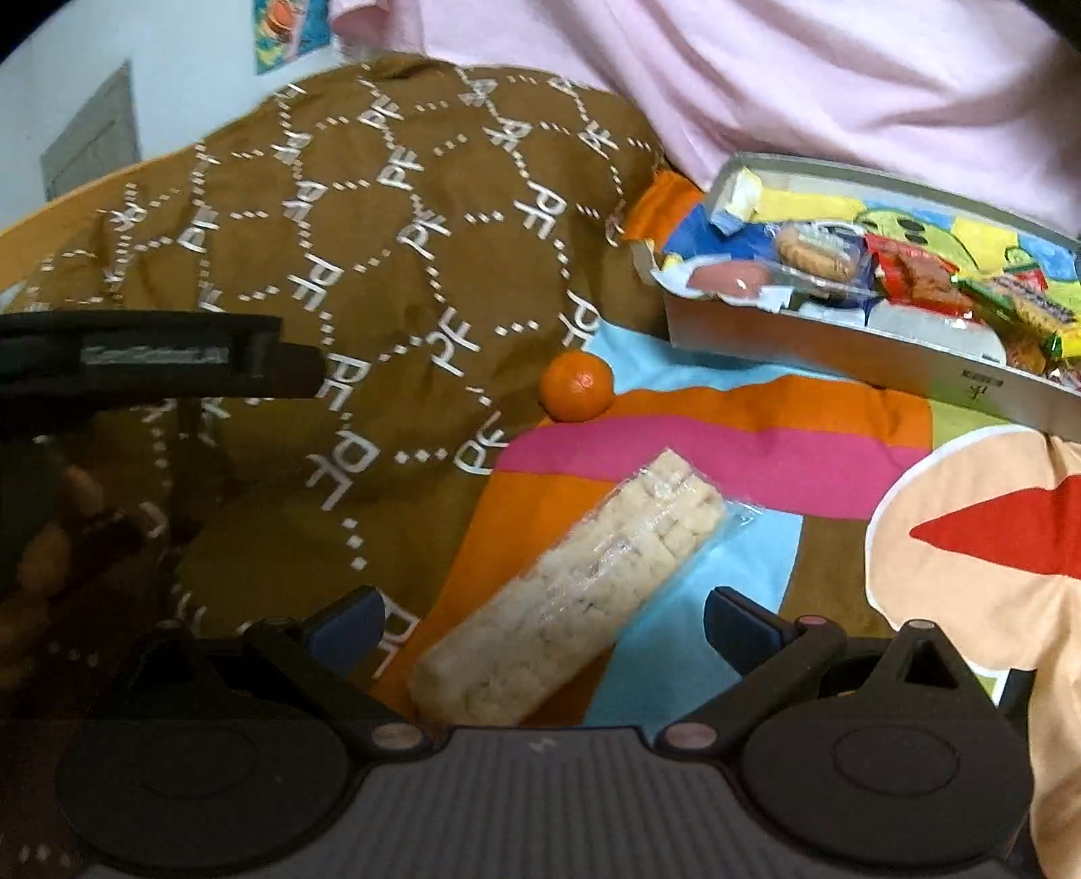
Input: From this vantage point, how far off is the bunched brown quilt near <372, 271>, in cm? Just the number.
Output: 25.6
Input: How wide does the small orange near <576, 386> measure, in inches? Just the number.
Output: 1.4
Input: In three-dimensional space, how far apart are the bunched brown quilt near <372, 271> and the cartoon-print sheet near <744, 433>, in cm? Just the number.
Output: 21.4
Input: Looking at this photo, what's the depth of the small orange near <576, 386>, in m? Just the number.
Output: 0.236
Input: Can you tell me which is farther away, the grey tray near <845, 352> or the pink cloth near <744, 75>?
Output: pink cloth
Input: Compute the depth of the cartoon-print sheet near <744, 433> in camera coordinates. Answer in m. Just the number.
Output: 0.206
